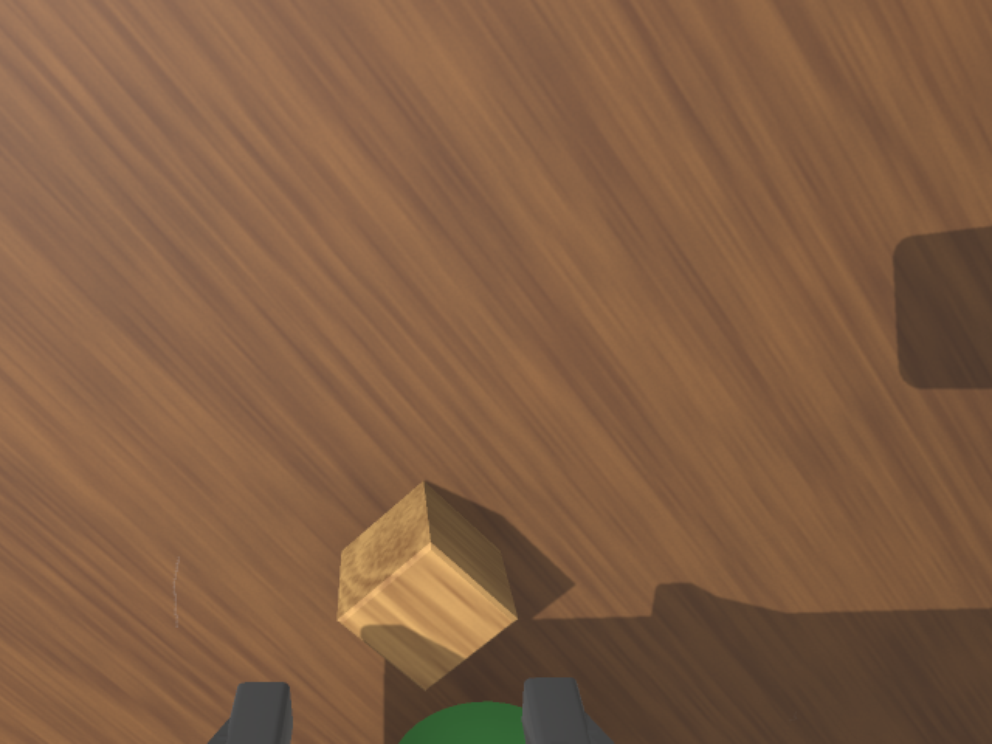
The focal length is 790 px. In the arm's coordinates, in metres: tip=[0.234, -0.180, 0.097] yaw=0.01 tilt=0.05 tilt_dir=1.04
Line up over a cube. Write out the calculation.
Cube: at (423, 588)
Spot straight below the gripper: (401, 596)
Gap right in the picture ≈ 0.005 m
Gap up in the picture ≈ 0.002 m
Picture right, in the arm's axes = (cos(yaw), sin(yaw)) = (cos(0.01), sin(0.01)) = (1.000, 0.010)
Picture up, in the arm's axes = (-sin(yaw), cos(yaw)) = (-0.010, 1.000)
Move = gap right × picture right + gap up × picture up = 0.005 × (1.000, 0.010) + 0.002 × (-0.010, 1.000) = (0.005, 0.002) m
Target = tip + move = (0.234, -0.180) + (0.005, 0.002) = (0.239, -0.178) m
Length of the move = √(0.005² + 0.002²) = 0.005 m
Lined up before moving (within 0.02 m)? 0.005 < 0.02, so yes
